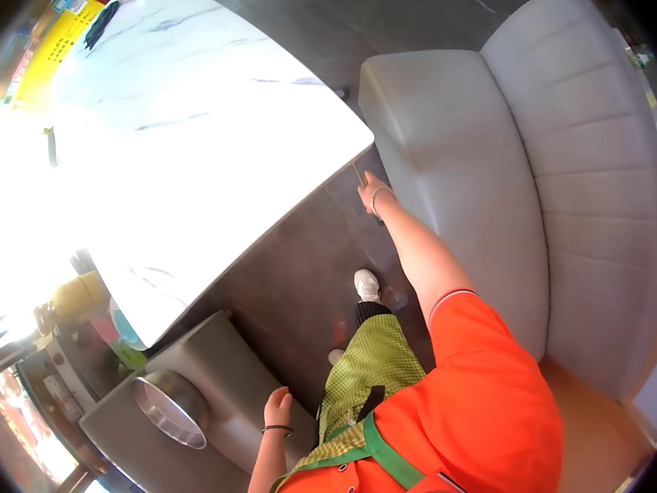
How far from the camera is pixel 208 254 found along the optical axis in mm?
370

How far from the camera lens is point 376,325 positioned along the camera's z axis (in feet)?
2.244

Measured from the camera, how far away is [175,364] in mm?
717

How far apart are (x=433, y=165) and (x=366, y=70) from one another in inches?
13.17

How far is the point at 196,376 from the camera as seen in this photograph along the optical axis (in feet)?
2.384

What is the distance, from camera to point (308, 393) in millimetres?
1346

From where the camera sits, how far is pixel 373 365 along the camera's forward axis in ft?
1.849

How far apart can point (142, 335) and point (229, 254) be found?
296 millimetres

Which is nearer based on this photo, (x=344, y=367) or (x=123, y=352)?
(x=344, y=367)

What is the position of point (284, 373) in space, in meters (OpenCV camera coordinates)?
(-0.247, 0.714, 1.272)

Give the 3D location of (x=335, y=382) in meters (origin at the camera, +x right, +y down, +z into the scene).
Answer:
(0.020, 0.373, 0.622)

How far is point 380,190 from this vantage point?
0.472 meters

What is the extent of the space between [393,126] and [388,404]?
0.618m

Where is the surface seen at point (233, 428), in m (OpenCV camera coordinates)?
(-0.370, 0.702, 0.737)

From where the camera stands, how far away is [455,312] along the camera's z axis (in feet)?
0.808

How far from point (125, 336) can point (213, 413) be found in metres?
0.545

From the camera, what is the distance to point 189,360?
0.732m

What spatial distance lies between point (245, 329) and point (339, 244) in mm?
629

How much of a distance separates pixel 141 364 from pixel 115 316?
11.21 inches
